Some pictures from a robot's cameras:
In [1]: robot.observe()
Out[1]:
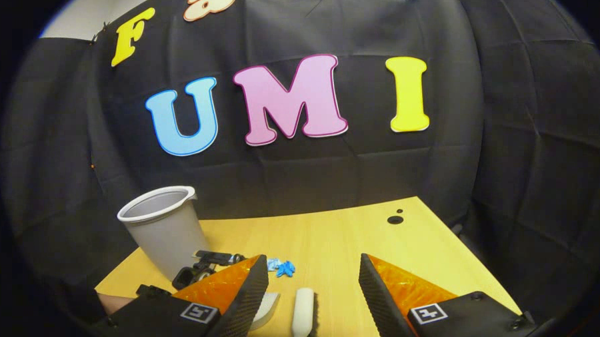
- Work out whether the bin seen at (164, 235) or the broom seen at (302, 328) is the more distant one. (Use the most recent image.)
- the bin
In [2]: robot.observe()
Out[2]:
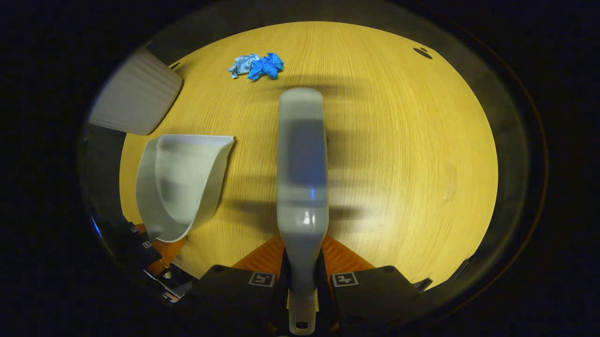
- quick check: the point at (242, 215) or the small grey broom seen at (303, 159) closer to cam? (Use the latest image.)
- the small grey broom seen at (303, 159)
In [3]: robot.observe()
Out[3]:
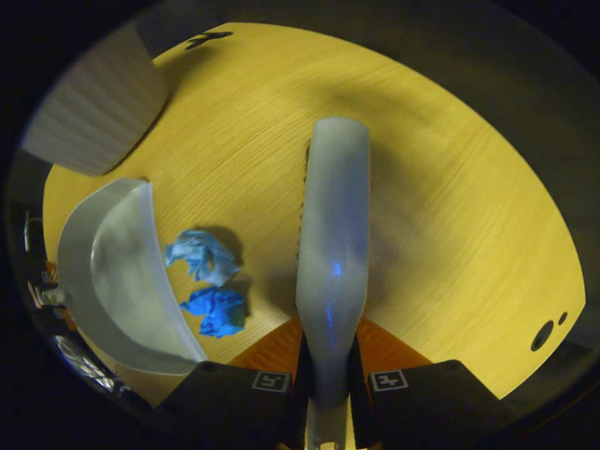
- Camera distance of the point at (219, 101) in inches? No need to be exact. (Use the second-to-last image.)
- 7 inches
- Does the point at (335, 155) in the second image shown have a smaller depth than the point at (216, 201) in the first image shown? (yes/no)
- yes
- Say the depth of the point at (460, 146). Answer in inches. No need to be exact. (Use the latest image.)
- 5 inches
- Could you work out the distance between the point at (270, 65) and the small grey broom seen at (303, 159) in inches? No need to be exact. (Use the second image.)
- 6 inches
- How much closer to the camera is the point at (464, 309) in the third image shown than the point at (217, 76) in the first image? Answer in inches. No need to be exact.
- 20 inches
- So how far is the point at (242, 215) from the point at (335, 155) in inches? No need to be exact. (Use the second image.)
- 5 inches
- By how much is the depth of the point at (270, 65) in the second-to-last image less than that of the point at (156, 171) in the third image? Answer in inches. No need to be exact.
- 1 inch
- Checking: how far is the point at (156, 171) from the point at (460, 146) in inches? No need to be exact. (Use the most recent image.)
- 11 inches
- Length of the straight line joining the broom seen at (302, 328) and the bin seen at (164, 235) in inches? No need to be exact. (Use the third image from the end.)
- 14 inches
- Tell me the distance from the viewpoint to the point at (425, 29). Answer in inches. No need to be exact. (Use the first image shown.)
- 21 inches
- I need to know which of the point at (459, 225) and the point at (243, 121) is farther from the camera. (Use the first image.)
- the point at (459, 225)
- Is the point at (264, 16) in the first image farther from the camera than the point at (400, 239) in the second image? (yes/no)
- yes
